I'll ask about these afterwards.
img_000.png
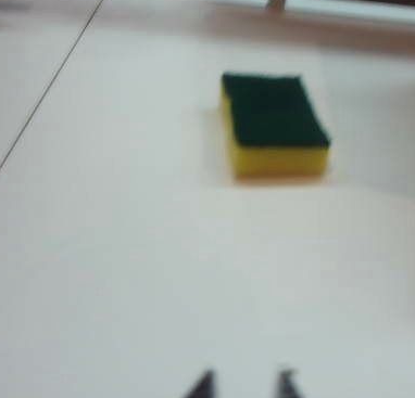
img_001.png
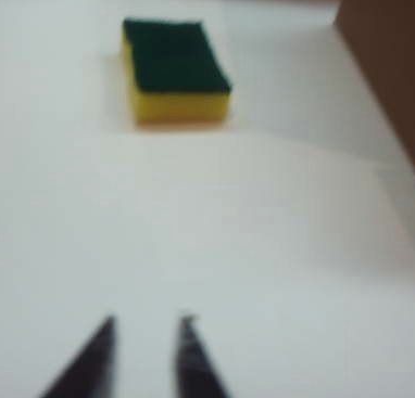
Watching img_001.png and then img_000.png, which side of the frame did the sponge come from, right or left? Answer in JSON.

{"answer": "left"}

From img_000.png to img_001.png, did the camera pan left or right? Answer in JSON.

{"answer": "right"}

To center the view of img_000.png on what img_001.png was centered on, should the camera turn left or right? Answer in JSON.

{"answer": "right"}

